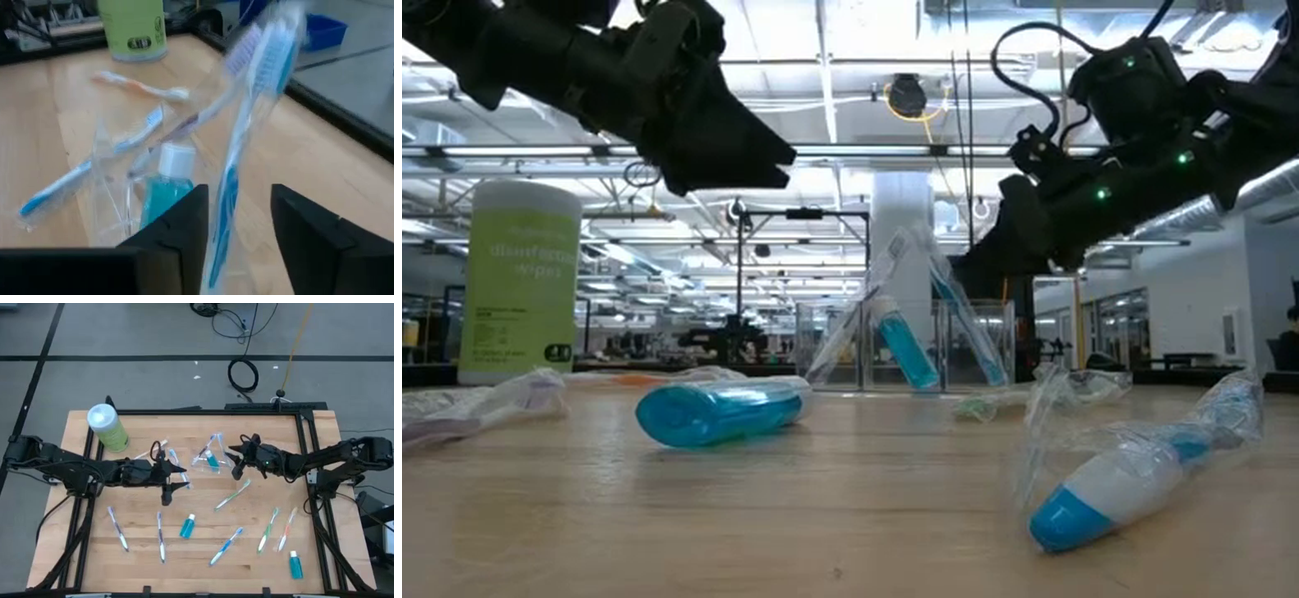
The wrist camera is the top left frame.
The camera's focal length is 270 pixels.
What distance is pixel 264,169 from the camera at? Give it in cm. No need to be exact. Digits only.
28
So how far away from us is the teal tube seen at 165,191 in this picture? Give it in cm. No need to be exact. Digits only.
17
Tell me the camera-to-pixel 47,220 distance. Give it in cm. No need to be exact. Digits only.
24
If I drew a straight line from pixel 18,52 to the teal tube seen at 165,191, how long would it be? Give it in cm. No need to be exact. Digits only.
48
